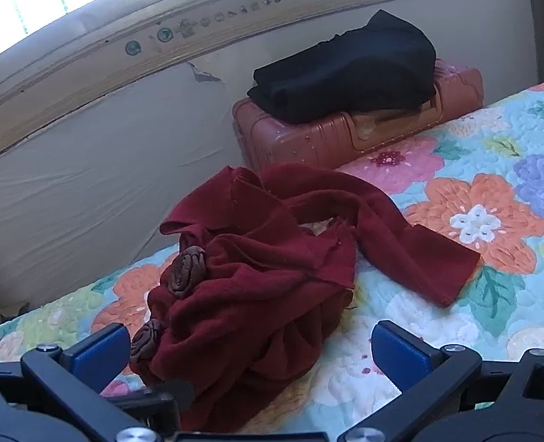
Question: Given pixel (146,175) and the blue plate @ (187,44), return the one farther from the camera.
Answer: No blue plate visible

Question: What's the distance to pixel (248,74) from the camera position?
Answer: 0.787 meters

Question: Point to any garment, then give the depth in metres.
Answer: (256,288), 0.298 meters

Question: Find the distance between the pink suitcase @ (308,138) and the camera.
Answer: 0.551 meters

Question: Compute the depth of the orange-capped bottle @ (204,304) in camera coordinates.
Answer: Not in view

